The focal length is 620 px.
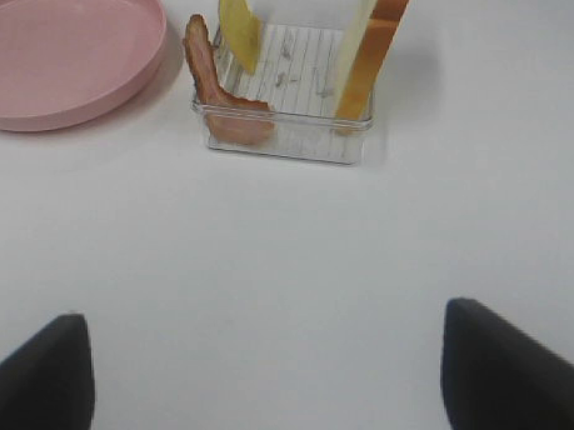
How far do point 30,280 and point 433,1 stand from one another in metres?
0.45

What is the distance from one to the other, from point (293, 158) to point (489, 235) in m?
0.15

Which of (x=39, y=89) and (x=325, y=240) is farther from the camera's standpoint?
(x=39, y=89)

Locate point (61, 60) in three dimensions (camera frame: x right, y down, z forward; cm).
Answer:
(-19.8, -13.6, 53.8)

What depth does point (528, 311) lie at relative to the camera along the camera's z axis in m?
0.41

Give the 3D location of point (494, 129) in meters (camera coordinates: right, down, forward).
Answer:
(0.165, -0.069, 0.507)

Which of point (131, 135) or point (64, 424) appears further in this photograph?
point (131, 135)

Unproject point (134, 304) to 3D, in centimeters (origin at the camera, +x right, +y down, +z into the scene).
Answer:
(-9.8, 5.7, 40.0)

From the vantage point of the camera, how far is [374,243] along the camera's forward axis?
0.43m

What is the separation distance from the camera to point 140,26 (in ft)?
1.84

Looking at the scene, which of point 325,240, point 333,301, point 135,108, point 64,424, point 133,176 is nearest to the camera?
point 64,424

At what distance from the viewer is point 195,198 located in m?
0.46

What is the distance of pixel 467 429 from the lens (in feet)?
0.37

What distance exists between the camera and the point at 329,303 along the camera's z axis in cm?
40.5

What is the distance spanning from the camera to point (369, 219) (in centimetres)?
44.7

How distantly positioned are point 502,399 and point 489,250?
351 mm

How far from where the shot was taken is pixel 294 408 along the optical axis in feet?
1.19

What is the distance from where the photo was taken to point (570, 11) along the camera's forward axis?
60.8 cm

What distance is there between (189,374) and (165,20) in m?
0.32

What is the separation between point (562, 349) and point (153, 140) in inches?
12.62

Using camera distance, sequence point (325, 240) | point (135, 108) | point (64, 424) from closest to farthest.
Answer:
point (64, 424) < point (325, 240) < point (135, 108)

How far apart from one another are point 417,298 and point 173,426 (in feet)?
0.56

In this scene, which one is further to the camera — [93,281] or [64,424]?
[93,281]
